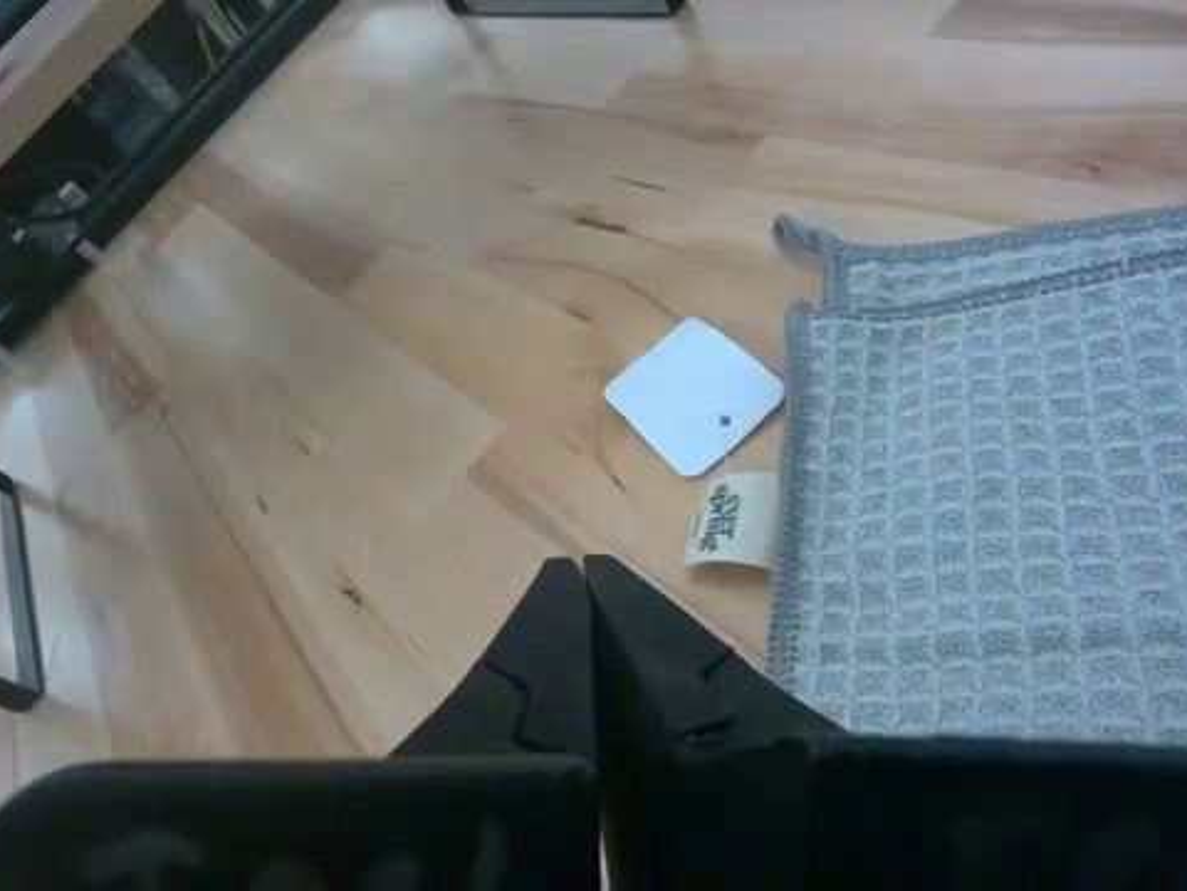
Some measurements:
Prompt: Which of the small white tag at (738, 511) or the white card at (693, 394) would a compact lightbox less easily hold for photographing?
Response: the white card

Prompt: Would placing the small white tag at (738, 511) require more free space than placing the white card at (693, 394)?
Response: no

